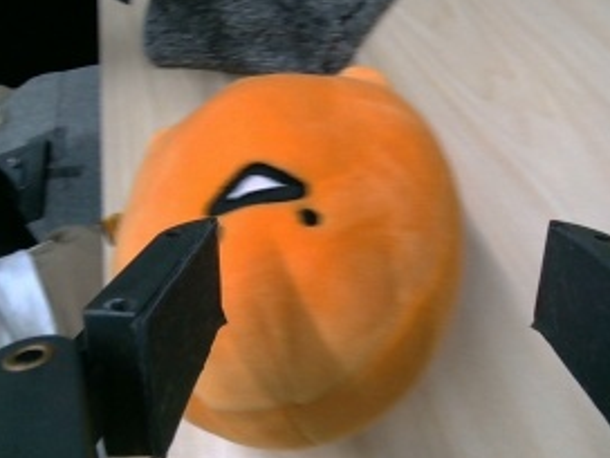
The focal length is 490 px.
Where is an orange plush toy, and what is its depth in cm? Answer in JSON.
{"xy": [303, 158], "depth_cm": 13.8}
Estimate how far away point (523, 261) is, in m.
0.221
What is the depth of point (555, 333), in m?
0.095
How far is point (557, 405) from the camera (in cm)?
18.3
